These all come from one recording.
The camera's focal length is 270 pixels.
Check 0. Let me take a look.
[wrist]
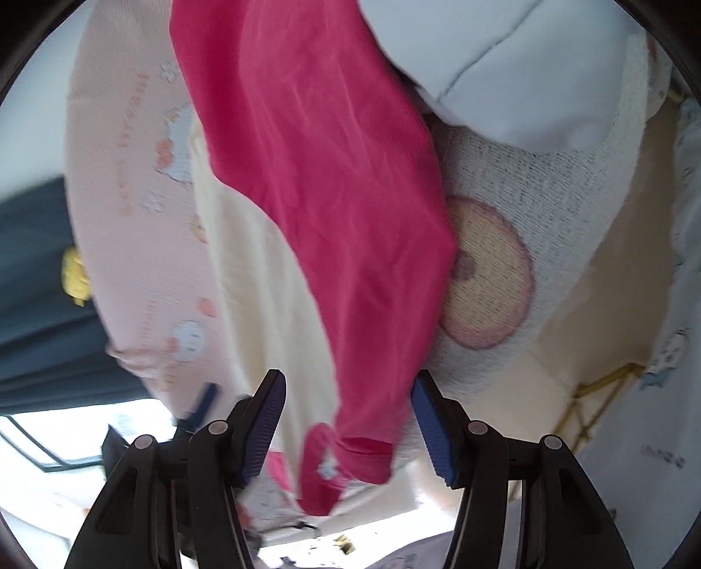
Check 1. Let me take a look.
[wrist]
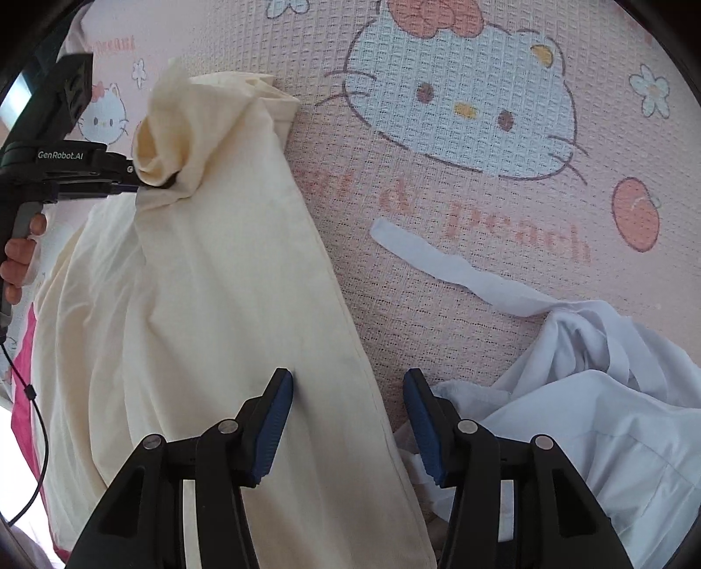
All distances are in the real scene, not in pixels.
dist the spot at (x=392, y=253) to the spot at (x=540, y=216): 9.4 centimeters.
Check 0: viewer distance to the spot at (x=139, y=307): 55.8 centimeters.
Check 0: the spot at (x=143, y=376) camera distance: 63.8 centimeters.
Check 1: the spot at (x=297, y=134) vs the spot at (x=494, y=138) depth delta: 2.3 centimeters.
